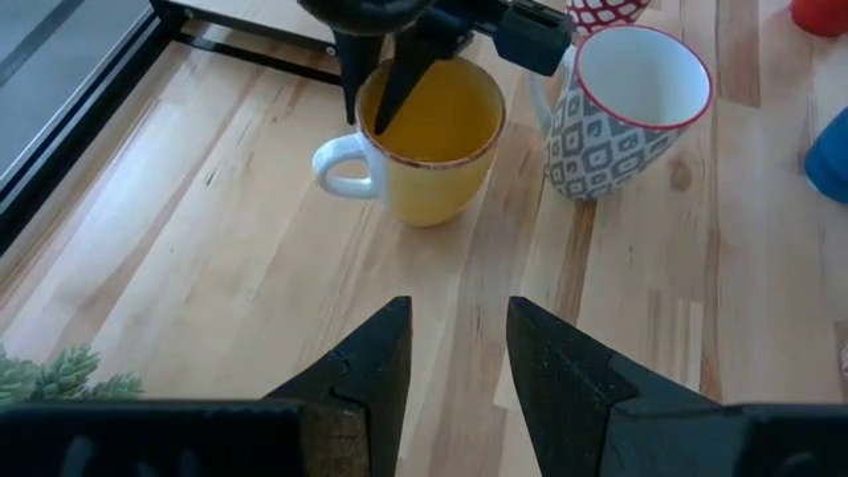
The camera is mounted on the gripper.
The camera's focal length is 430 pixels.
Question: Between the handle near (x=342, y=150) and the grey-and-white patterned mug, which has the smaller pixel column number, counting from the image's left edge: the handle or the grey-and-white patterned mug?
[A] the grey-and-white patterned mug
[B] the handle
Answer: B

Question: When passing the handle over to the grey-and-white patterned mug, does the object travel rightward in the photo?
[A] yes
[B] no
Answer: A

